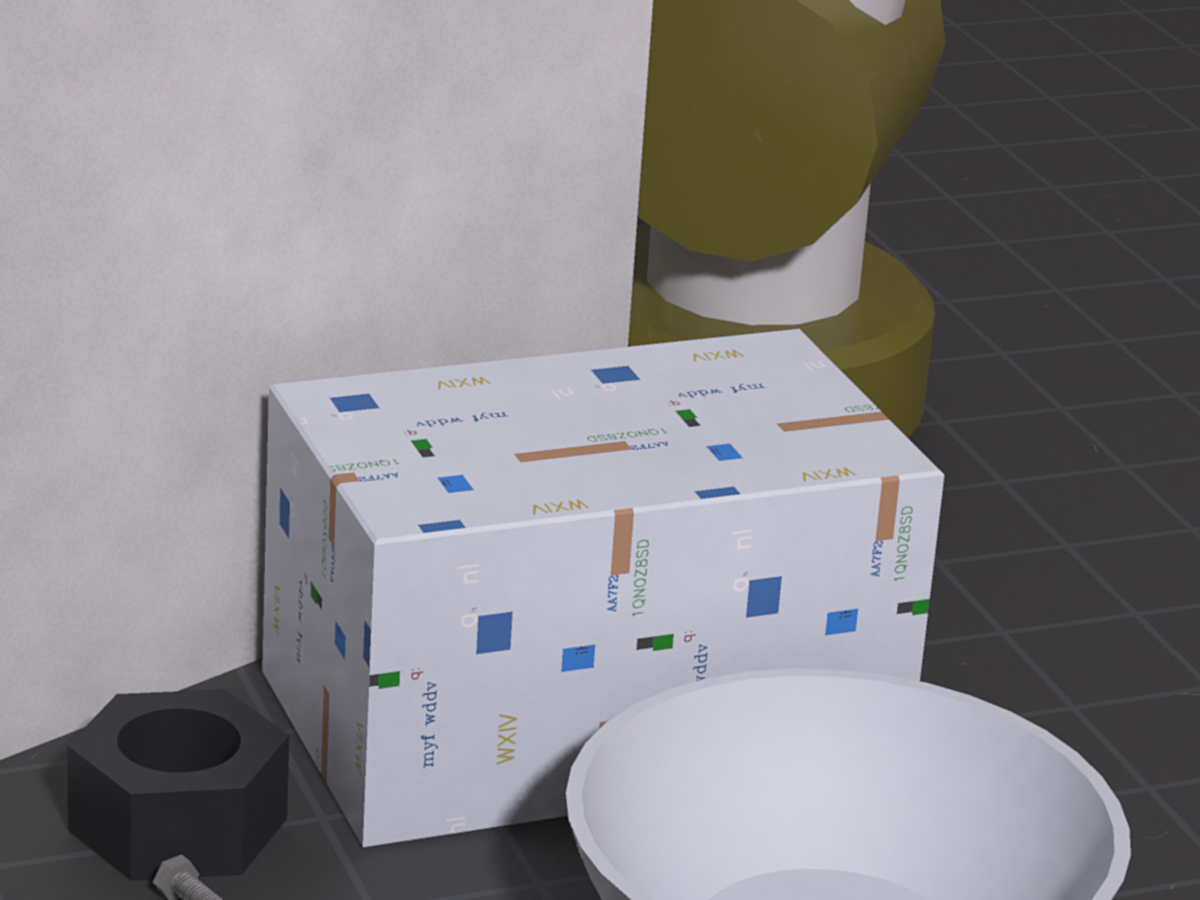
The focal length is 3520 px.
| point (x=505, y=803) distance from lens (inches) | 28.4 |
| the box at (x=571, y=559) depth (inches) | 27.5 |
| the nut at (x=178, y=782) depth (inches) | 27.3 |
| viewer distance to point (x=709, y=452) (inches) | 28.5 |
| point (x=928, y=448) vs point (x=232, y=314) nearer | point (x=232, y=314) |
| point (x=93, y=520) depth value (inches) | 28.7 |
